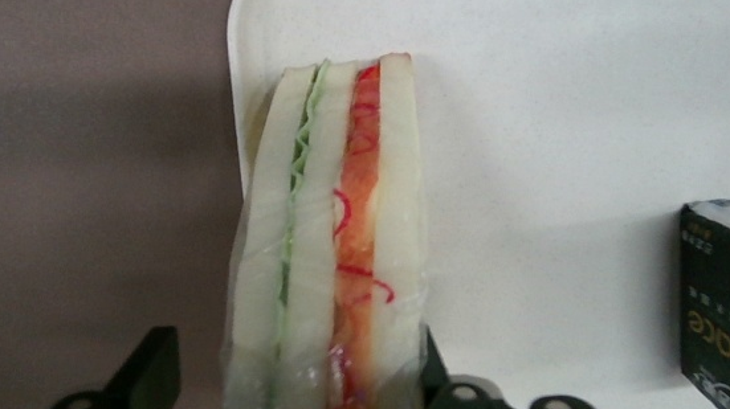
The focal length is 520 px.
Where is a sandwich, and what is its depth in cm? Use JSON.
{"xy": [329, 286], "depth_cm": 12.6}
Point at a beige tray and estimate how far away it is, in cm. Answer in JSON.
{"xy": [567, 48], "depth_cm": 19.2}
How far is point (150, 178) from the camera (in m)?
0.201
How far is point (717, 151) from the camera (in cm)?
20.0
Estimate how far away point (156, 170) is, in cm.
20.0
